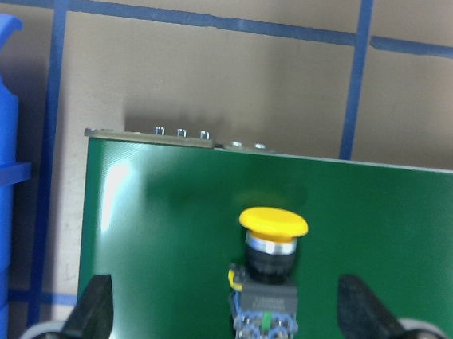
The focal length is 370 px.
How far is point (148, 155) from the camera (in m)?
0.230
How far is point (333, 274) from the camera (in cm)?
24.1
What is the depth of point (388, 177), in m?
0.237
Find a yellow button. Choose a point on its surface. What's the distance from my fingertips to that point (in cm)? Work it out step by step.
Where the fingertips would meet: pixel (228, 281), depth ~ 16.0 cm
Yellow button: pixel (269, 224), depth ~ 22.8 cm
Forward = object depth - fingertip depth = 22.8 - 16.0 = 6.8 cm
Right of the fingertips ~ 3.1 cm
Down from the fingertips ~ -1.1 cm
Distance = sqrt(forward**2 + right**2 + down**2) = sqrt(6.8**2 + 3.1**2 + (-1.1)**2) = 7.6 cm
